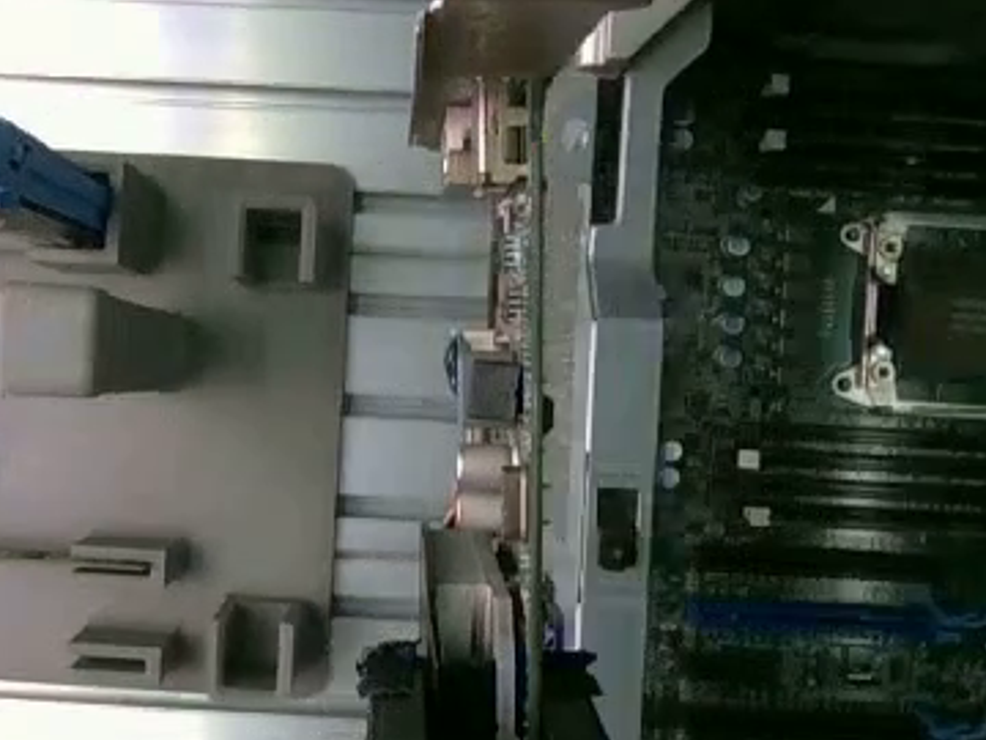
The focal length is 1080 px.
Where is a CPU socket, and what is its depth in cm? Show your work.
Pixel: (973, 300)
Edges: (958, 415), (969, 218)
Apparent size = sqrt((969 - 958)^2 + (415 - 218)^2) = 197 px
Real size ≈ 7.4 cm
Distance from the camera = focal length * real size / apparent size = 1080 * 7.4 / 197 = 40.6 cm
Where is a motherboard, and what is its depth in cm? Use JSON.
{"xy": [979, 497], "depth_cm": 40.2}
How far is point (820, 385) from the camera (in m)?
0.403
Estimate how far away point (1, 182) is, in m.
0.285
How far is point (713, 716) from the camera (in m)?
0.405
